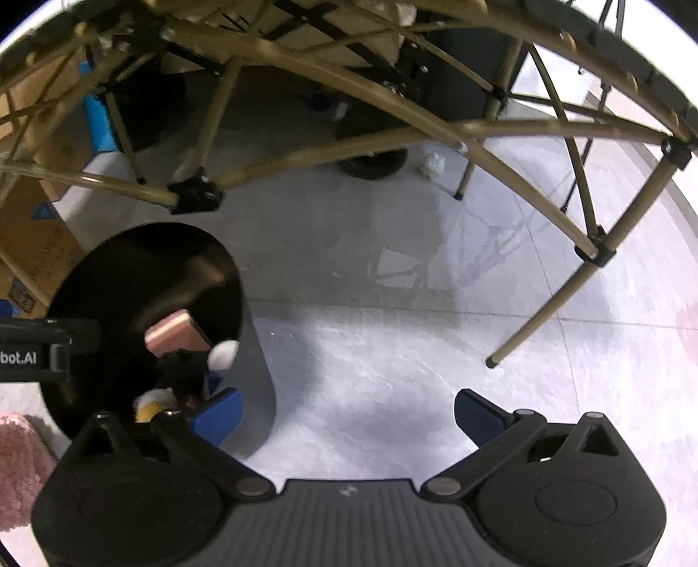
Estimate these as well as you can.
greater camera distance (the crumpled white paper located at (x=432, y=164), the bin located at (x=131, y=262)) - The crumpled white paper
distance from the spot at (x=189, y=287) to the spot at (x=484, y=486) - 38.8 cm
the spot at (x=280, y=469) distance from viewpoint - 42.5 cm
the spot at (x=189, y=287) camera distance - 36.3 cm
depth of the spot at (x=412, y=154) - 80.6 cm
